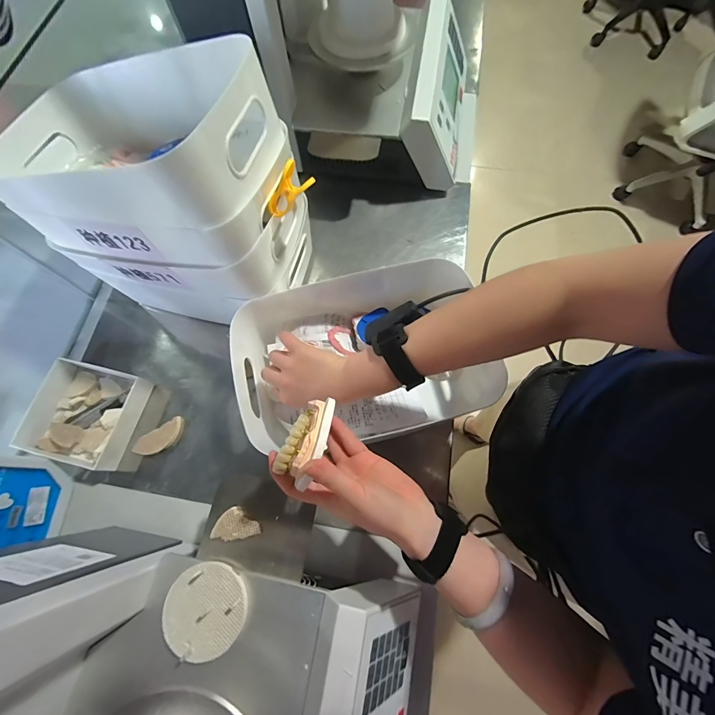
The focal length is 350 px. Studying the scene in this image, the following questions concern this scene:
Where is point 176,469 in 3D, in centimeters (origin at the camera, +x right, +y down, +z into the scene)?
(-25.5, 15.7, 49.0)

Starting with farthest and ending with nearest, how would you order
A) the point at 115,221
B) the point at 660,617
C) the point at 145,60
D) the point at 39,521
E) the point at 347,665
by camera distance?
the point at 39,521
the point at 145,60
the point at 115,221
the point at 347,665
the point at 660,617

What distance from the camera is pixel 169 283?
0.43 m

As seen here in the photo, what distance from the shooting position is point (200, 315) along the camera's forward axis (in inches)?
21.14

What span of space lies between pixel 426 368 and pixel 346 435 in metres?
0.10

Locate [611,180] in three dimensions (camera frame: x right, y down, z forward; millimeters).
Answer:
(1187, -830, 1631)

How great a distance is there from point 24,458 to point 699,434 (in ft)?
2.23

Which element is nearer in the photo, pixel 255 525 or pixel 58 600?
pixel 58 600

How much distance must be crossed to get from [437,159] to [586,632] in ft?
2.03

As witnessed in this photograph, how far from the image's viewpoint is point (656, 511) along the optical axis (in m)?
0.23

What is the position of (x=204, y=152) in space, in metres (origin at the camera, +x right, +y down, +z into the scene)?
(-0.130, -0.174, 0.296)

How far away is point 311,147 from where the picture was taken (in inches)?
20.76

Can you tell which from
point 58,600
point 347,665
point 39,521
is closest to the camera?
point 58,600

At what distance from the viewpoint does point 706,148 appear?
1.24m

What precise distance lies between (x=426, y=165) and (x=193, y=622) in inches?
26.66

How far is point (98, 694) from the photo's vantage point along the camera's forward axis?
1.100 ft

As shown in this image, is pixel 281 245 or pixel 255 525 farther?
pixel 281 245

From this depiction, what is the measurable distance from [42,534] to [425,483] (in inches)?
27.95

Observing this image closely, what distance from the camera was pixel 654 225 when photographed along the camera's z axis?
1.51 metres

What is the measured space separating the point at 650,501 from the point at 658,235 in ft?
5.81

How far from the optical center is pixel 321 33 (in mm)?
532

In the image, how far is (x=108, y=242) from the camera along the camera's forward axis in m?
0.39

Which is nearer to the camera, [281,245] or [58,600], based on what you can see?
[58,600]
